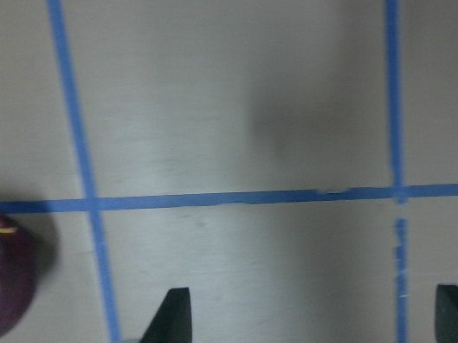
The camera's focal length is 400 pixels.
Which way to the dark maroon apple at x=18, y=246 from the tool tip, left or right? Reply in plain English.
Pretty sure it's left.
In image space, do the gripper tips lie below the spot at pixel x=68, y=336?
No.
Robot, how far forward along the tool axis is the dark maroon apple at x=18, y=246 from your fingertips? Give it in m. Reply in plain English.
Roughly 0.134 meters ahead of the tips.
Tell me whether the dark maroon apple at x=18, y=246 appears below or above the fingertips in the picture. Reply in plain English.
The dark maroon apple at x=18, y=246 appears above the fingertips in the picture.
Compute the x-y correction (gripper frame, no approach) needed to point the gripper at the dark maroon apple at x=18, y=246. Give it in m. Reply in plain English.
Go 0.208 meters left and 0.030 meters down.
